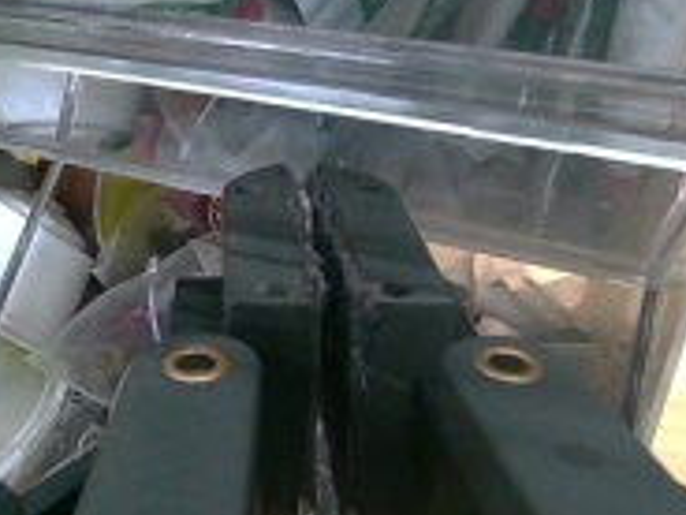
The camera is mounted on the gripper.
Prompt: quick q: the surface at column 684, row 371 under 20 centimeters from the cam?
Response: no

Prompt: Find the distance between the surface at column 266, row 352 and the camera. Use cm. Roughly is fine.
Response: 8

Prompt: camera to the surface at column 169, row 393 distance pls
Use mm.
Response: 68

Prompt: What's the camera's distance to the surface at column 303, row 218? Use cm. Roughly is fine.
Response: 10

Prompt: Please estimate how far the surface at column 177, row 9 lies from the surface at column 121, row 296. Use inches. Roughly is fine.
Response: 4

